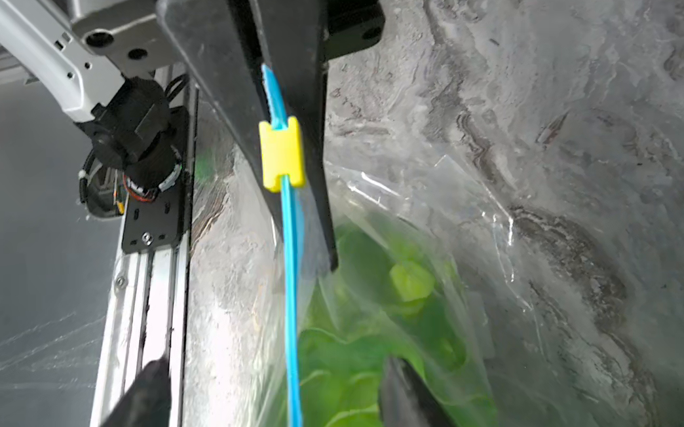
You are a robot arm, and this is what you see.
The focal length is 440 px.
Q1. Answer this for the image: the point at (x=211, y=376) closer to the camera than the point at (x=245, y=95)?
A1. nope

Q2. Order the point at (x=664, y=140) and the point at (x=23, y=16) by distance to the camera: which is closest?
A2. the point at (x=23, y=16)

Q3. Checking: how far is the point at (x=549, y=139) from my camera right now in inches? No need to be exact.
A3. 20 inches

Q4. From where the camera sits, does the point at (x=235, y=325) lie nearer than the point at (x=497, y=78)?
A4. yep

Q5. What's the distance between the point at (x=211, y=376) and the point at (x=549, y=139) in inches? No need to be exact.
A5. 16 inches

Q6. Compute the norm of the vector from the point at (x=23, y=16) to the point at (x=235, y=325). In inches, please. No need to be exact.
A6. 13 inches

